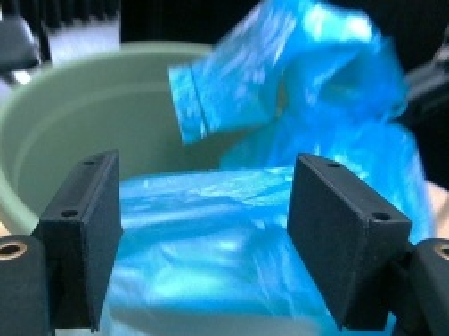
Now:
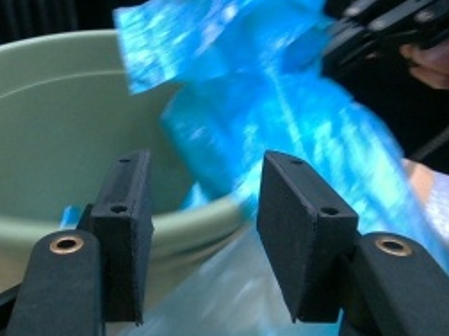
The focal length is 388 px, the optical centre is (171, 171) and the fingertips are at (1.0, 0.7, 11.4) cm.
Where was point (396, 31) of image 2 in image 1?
out of view
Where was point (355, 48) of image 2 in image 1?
[442, 96]
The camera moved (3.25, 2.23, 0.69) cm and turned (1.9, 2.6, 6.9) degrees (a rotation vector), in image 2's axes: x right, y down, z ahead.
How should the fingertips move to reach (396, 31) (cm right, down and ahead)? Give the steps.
Match in image 1: out of view, so can't triangulate
Depth by eye ≈ 21.0 cm
Right of the camera ≈ 12.3 cm
Down from the camera ≈ -7.7 cm
Offset = (right, down, depth) − fingertips = (12.3, -7.7, 21.0) − (1.0, 0.7, 11.4) = (11.3, -8.4, 9.6) cm
Is that point where the fingertips would close? no
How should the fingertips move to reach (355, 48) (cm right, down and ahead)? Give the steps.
Match in image 1: (442, 96)
Lens distortion: small
Corrected for the turn = (442, 96) rotated by (-1.9, -2.6, -6.9) degrees = (405, 81)
Parallax in x = 405 − 355 = 50 px
Pixels from centre = 405 − 171 = 234 px
Depth = (focal length × move right − pixels from centre × move ahead) ÷ parallax = (388 × 3.25 − 234 × 0.69) ÷ 50 = (1261 − 161.46) ÷ 50 = 1099.54 ÷ 50 = 22.0 cm
Right of the camera = (x − centre x) × depth ÷ focal length = (355 − 171) × 22.0 ÷ 388 = 10.4 cm
Down from the camera = (y − centre y) × depth ÷ focal length = (48 − 171) × 22.0 ÷ 388 = -7.0 cm
Offset = (right, down, depth) − fingertips = (10.4, -7.0, 22.0) − (1.0, 0.7, 11.4) = (9.4, -7.7, 10.6) cm
Is that point where the fingertips would close? no
